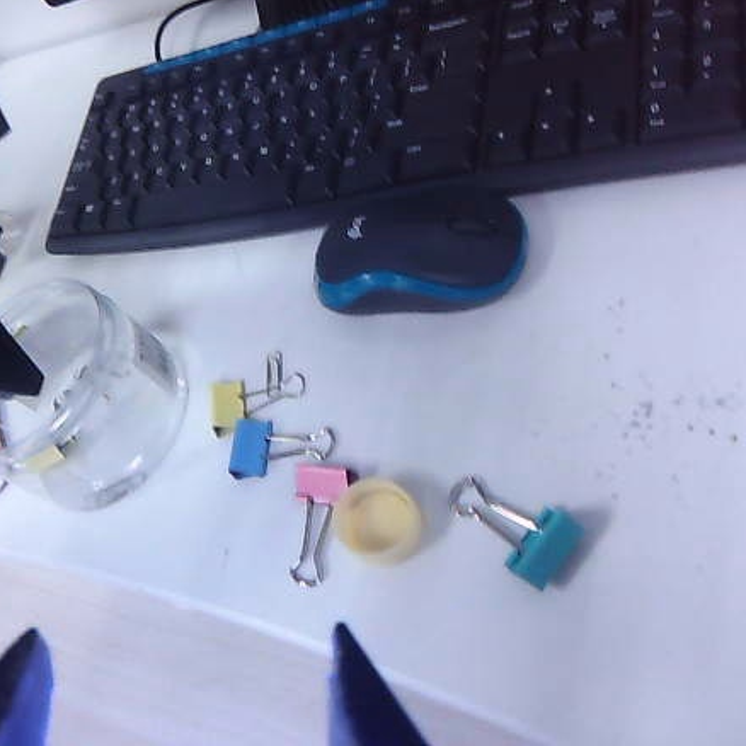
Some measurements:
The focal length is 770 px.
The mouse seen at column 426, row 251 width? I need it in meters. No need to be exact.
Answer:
Probably around 0.05 meters.
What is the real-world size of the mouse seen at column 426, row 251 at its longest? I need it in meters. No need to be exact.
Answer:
That's around 0.09 meters.
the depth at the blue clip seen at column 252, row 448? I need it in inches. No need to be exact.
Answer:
14 inches or so.
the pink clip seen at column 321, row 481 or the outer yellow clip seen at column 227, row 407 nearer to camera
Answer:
The pink clip is closest.
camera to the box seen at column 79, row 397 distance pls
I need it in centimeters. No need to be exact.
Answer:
The depth is 35 centimeters.
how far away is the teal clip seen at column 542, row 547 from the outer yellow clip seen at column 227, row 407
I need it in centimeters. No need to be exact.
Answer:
Around 16 centimeters.
